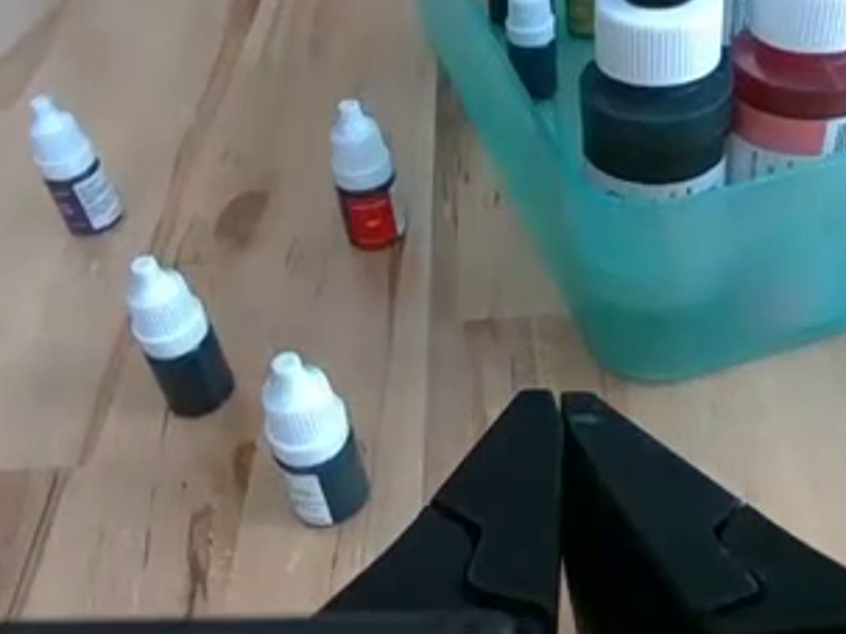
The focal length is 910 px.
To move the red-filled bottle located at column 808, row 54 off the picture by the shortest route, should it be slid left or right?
Right

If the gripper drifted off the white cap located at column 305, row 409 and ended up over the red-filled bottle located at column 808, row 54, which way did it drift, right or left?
Right

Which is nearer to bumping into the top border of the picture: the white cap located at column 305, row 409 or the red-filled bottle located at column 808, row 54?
The red-filled bottle

